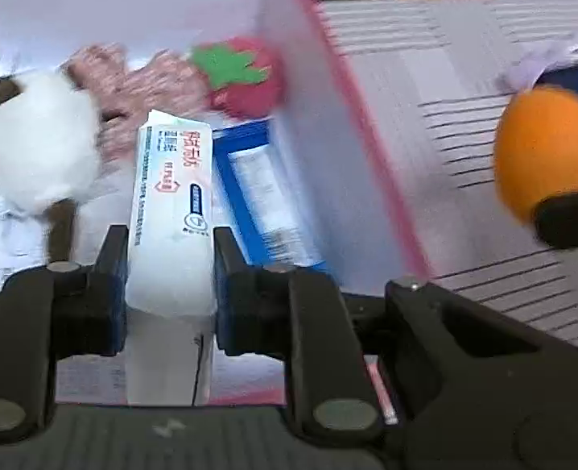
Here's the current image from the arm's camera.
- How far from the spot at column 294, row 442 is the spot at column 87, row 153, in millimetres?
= 280
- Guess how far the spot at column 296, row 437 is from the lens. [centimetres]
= 6.5
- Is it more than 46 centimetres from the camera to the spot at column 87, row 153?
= No.
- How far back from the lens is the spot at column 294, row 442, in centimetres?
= 6.2
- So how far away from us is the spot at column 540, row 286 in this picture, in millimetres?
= 369
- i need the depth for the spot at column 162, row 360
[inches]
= 5.5
